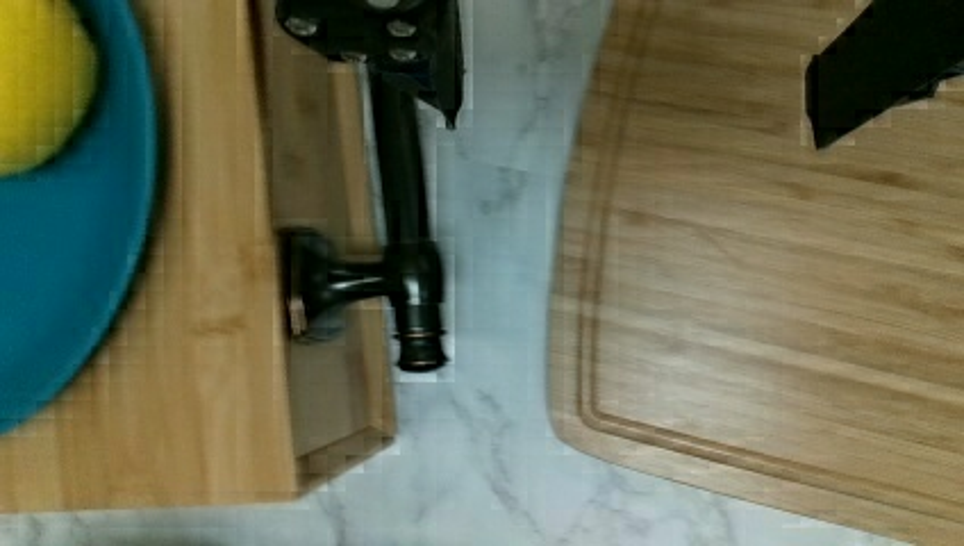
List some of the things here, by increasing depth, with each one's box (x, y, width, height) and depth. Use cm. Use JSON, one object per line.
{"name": "yellow fruit", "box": [0, 0, 98, 175], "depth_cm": 24.4}
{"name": "wooden drawer", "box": [0, 0, 396, 512], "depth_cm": 27.8}
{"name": "blue plate", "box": [0, 0, 159, 432], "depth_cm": 28.5}
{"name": "wooden cutting board", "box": [550, 0, 414, 544], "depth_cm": 35.3}

